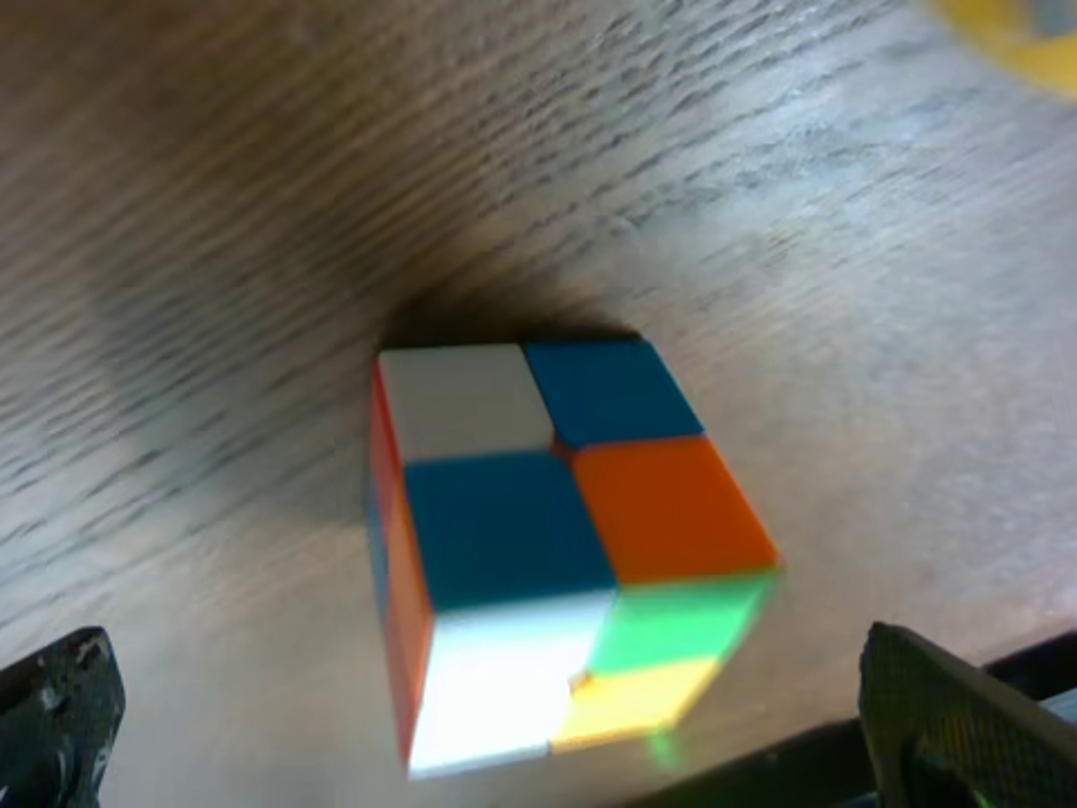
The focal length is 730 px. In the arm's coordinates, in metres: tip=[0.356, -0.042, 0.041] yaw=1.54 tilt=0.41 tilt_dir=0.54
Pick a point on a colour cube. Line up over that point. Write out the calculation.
Colour cube: at (575, 553)
Where the gripper would land: (469, 668)
Offset right in the image ≈ 0.016 m
Offset up in the image ≈ 0.011 m
Image right, in the arm's axes = (cos(yaw), sin(yaw)) = (cos(1.54), sin(1.54)) = (0.031, 1.000)
Image up, in the arm's axes = (-sin(yaw), cos(yaw)) = (-1.000, 0.031)
Move = offset right * image right + offset up * image up = 0.016 * (0.031, 1.000) + 0.011 * (-1.000, 0.031) = (-0.011, 0.016) m
Goal = tip + move = (0.356, -0.042) + (-0.011, 0.016) = (0.345, -0.026) m
Length of the move = sqrt((-0.011)^2 + 0.016^2) = 0.019 m
Lined up before moving (within 0.02 m)? 0.019 < 0.02, so yes
